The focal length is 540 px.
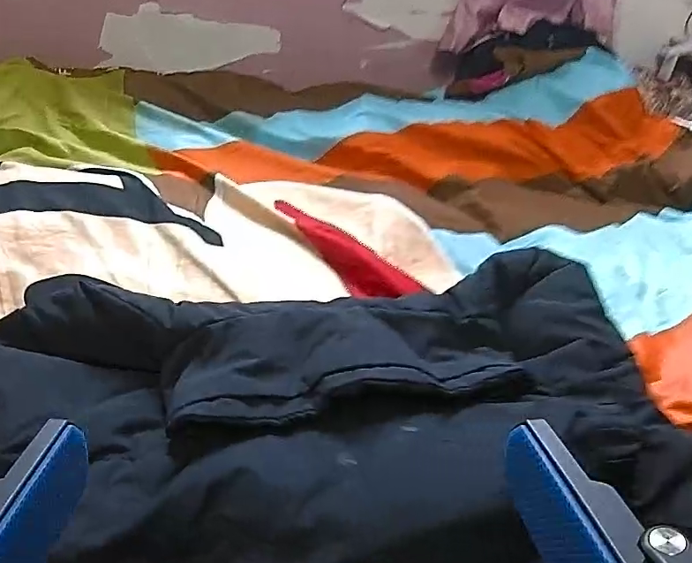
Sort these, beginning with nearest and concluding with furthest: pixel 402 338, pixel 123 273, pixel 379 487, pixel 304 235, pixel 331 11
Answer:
pixel 379 487 → pixel 402 338 → pixel 123 273 → pixel 304 235 → pixel 331 11

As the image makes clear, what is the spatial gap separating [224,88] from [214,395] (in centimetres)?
78.2

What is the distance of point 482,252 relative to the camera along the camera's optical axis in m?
0.598

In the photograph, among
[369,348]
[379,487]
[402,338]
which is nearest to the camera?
[379,487]

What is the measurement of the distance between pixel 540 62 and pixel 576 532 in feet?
3.659

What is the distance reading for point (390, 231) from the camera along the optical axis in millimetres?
587

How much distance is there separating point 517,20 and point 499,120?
1.239 feet

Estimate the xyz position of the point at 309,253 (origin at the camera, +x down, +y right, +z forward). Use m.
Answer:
(-0.028, -0.037, 0.543)

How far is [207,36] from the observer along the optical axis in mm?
1027

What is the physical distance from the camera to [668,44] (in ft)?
4.004

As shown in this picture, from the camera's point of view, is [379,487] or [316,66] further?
[316,66]

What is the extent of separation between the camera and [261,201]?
0.604 m

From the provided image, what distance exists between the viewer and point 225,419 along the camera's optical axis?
298 mm

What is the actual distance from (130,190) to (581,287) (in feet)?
1.492

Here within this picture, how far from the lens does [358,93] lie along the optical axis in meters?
1.018

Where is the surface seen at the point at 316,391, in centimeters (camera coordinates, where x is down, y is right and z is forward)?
(6.6, -1.7, 31.9)

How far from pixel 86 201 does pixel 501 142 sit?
63.7 centimetres

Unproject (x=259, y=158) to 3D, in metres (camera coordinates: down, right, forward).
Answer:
(-0.171, -0.119, 0.730)

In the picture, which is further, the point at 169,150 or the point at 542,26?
the point at 542,26

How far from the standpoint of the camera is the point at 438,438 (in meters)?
0.299

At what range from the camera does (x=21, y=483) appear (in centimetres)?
8.3

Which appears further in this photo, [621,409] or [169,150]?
[169,150]

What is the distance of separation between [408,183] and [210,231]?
344 mm
